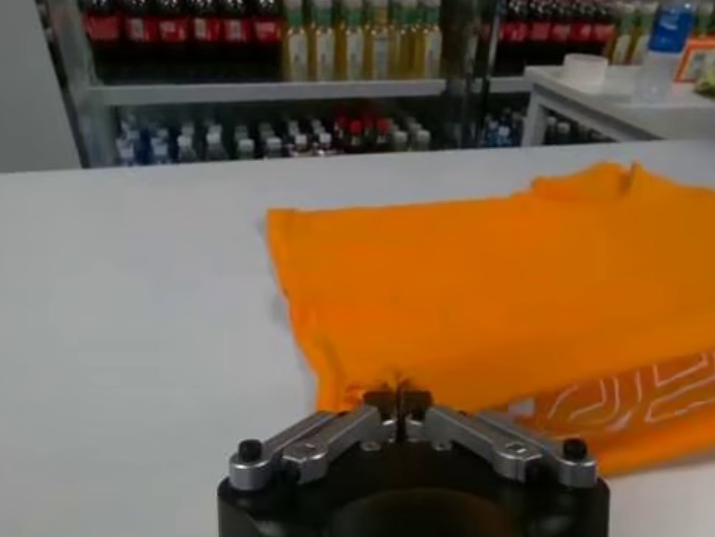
Which is further into the scene, the spot at [91, 394] or the spot at [97, 85]? Answer: The spot at [97, 85] is further.
how far between the spot at [632, 411] and the spot at [97, 85]
(in centimeters) Answer: Roughly 124.3 cm in a straight line.
How far is the spot at [635, 121] located from the spot at [495, 69] in centimeters? Answer: Estimated: 56.4 cm.
the spot at [495, 69] or the spot at [110, 341] nearer to camera Answer: The spot at [110, 341] is closest.
Can you measure the spot at [110, 341] to the spot at [690, 243] in centimeters? Answer: It's about 51.4 cm.
